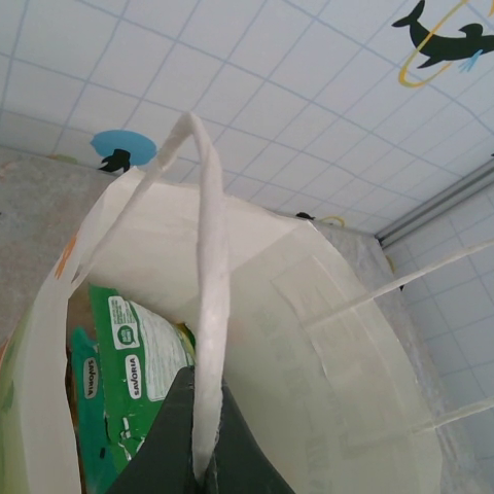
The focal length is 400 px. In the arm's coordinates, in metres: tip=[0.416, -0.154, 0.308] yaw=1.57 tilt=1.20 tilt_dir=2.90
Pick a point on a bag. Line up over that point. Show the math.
Bag: at (332, 406)
Where the gripper would land: left of the picture
Error right in the picture ≈ 0.153 m
Error up in the picture ≈ 0.041 m
Picture right, in the arm's axes = (cos(yaw), sin(yaw)) = (cos(1.57), sin(1.57)) = (0.001, 1.000)
Picture up, in the arm's axes = (-sin(yaw), cos(yaw)) = (-1.000, 0.001)
Move = error right × picture right + error up × picture up = 0.153 × (0.001, 1.000) + 0.041 × (-1.000, 0.001) = (-0.041, 0.153) m
New position = tip + move = (0.416, -0.154) + (-0.041, 0.153) = (0.375, -0.001) m
Distance to move = √((-0.041)² + 0.153²) = 0.158 m
Lined up before the move (within 0.02 m)? 0.158 ≥ 0.02, so no
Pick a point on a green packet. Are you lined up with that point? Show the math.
Green packet: at (143, 349)
Where the gripper would land: left of the picture
Error right in the picture ≈ 0.035 m
Error up in the picture ≈ 0.060 m
Picture right, in the arm's axes = (cos(yaw), sin(yaw)) = (cos(1.57), sin(1.57)) = (0.001, 1.000)
Picture up, in the arm's axes = (-sin(yaw), cos(yaw)) = (-1.000, 0.001)
Move = error right × picture right + error up × picture up = 0.035 × (0.001, 1.000) + 0.060 × (-1.000, 0.001) = (-0.060, 0.035) m
New position = tip + move = (0.416, -0.154) + (-0.060, 0.035) = (0.356, -0.119) m
Distance to move = √((-0.060)² + 0.035²) = 0.069 m
Lined up (within 0.02 m)? 0.069 ≥ 0.02, so no
